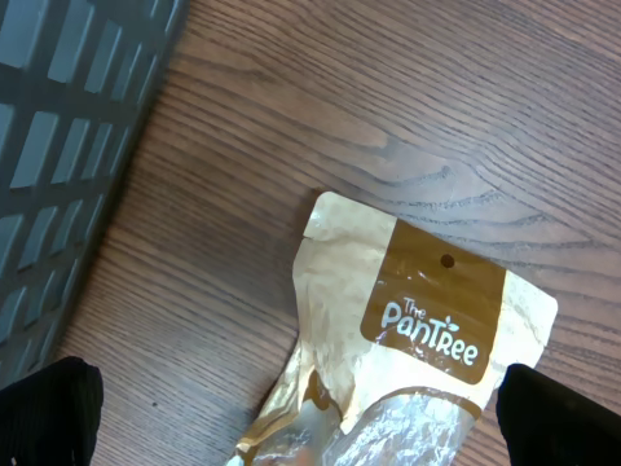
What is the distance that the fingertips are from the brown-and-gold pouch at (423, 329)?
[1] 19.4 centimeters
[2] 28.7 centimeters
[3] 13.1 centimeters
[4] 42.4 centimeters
[3] 13.1 centimeters
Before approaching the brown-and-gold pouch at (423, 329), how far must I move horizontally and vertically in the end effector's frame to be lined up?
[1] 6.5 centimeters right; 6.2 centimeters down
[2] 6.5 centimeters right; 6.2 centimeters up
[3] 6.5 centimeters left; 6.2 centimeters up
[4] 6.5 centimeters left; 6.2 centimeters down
[1] 6.5 centimeters right; 6.2 centimeters down
